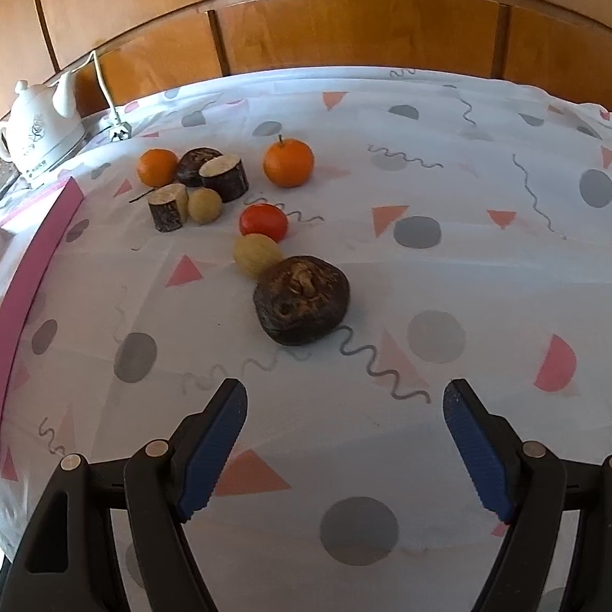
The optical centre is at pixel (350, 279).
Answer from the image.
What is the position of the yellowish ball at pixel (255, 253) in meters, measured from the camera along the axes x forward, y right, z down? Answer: (0.175, -0.049, -0.022)
